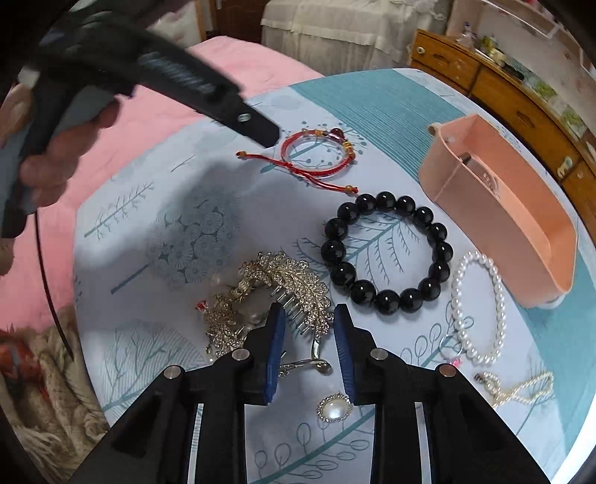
When the spot at column 443, row 400 and the peach tray seen at column 495, row 223 are compared by camera distance, the farther is the peach tray seen at column 495, row 223.
Between the pearl brooch seen at column 334, row 407 and the spot at column 239, row 296, the lens is nearest to the pearl brooch seen at column 334, row 407.
Relative to the camera, the spot at column 188, row 342 is deeper than the spot at column 398, row 436 by 80 millimetres.
The straight-line distance between the spot at column 490, row 227 and the spot at column 188, row 342 is 223 millimetres.
